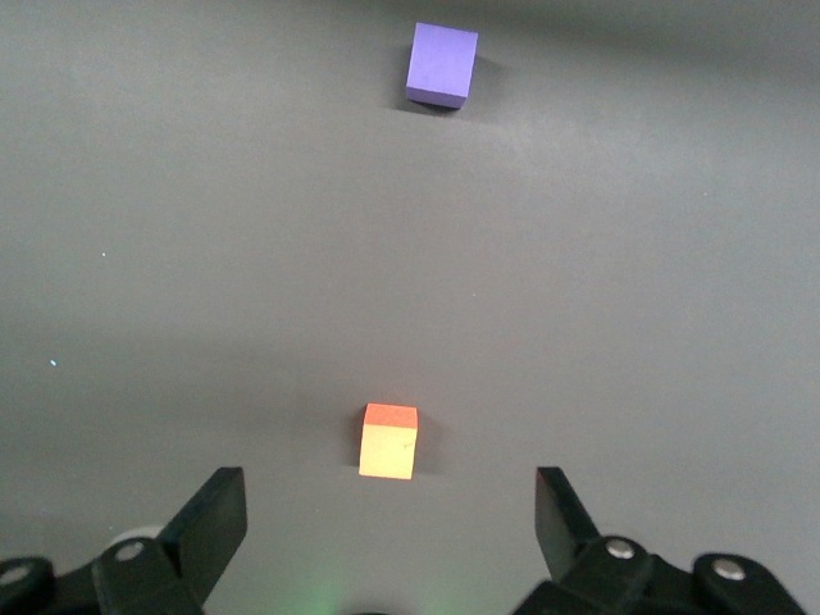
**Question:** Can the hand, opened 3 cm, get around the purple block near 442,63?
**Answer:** No.

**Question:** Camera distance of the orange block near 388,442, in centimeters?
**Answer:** 56 cm.

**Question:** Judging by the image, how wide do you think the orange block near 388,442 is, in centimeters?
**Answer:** 6 cm.

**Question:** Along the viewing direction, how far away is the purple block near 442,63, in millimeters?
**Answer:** 480 mm.

